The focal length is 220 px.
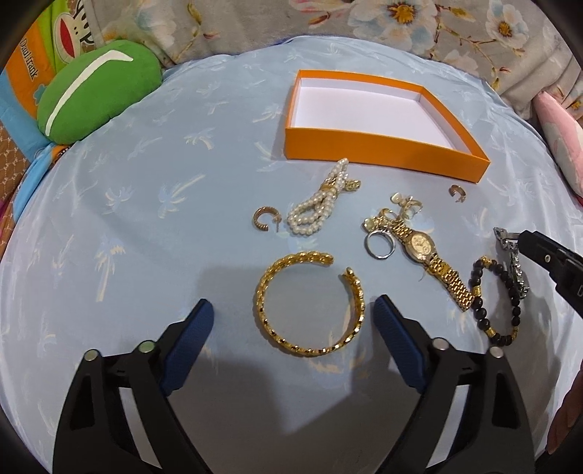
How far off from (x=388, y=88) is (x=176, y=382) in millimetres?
409

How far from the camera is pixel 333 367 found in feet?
0.32

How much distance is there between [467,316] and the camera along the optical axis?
0.10 m

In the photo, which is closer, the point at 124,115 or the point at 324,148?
the point at 324,148

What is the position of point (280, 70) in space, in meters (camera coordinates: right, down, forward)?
(-0.020, -0.308, 0.332)

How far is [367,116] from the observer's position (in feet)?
0.78

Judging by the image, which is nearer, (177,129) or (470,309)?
(470,309)

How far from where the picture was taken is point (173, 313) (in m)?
0.11

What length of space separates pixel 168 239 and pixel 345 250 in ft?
0.40

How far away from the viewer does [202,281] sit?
0.13 meters

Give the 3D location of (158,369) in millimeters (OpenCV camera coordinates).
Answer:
(-47, 47, 58)

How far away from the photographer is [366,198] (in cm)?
16.0

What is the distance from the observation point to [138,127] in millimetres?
262

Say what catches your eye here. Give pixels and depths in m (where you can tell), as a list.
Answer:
- looped white pearl bracelet [313,212]
- small gold hoop earring [264,219]
- pale blue palm-print cloth [146,219]: 0.154 m
- silver ring [381,246]
- open gold chain-link bangle [310,303]
- pale dial [423,248]: 0.128 m

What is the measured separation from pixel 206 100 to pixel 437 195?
0.34 m

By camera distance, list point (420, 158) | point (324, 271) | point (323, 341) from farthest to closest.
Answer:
point (420, 158)
point (324, 271)
point (323, 341)

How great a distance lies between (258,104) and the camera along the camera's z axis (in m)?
0.26
